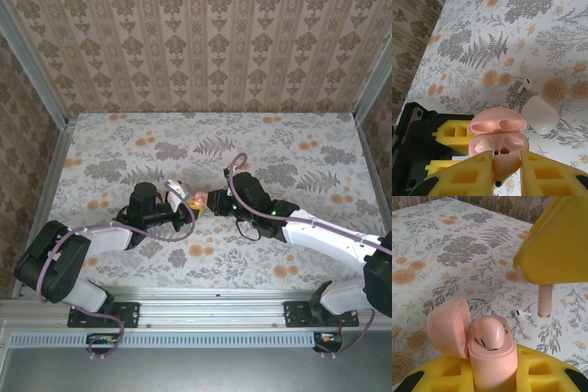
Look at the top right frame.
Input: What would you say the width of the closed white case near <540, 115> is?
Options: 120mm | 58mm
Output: 58mm
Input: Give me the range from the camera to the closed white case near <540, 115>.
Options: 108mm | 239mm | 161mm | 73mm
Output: 239mm
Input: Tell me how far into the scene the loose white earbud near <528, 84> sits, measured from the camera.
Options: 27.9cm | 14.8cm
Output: 27.9cm
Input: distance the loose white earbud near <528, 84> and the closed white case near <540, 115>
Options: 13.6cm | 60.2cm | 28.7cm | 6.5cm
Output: 6.5cm
